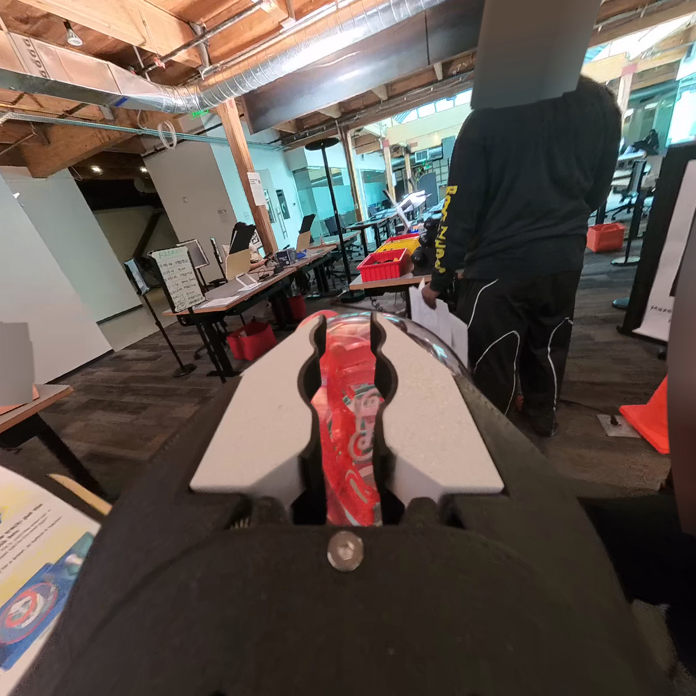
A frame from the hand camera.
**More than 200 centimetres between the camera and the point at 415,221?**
yep

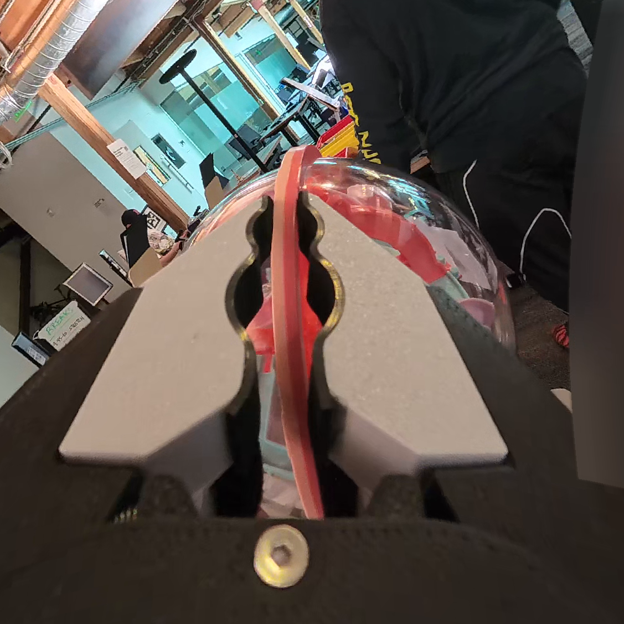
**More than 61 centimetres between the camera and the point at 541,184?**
yep

